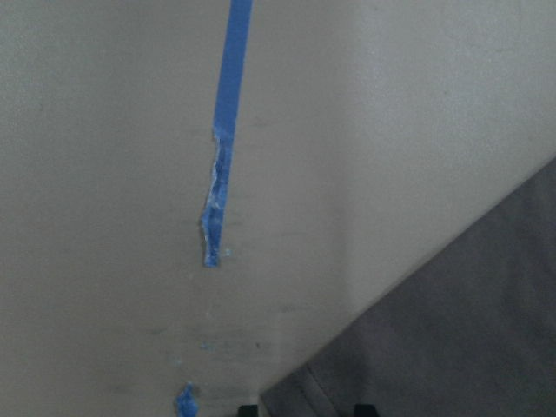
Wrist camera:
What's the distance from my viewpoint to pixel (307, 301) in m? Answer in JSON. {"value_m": 0.165}
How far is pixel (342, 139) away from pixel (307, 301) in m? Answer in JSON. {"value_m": 0.072}
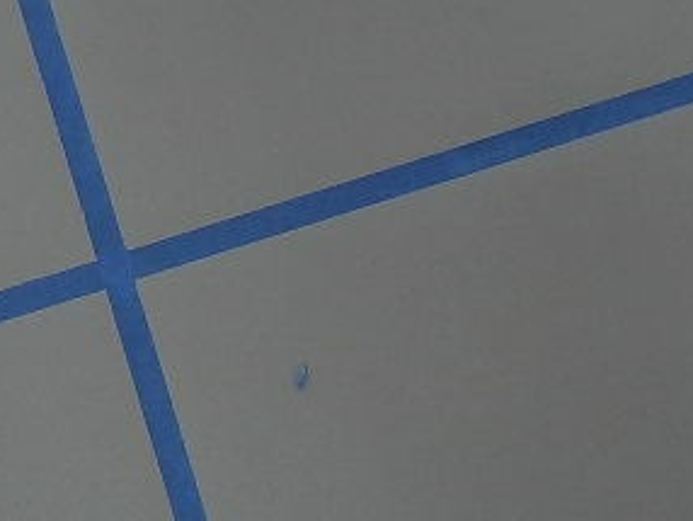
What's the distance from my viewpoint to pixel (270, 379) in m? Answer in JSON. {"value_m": 0.380}
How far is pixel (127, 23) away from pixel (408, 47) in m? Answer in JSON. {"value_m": 0.095}
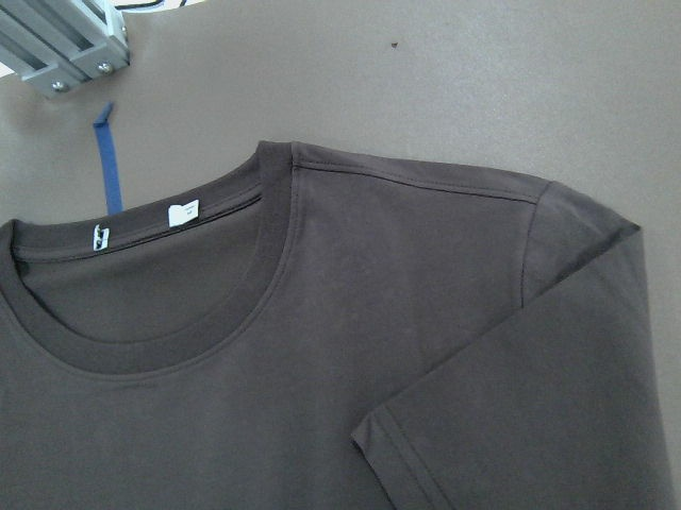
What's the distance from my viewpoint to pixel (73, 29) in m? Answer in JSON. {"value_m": 0.272}
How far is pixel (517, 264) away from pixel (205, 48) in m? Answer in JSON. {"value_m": 0.225}
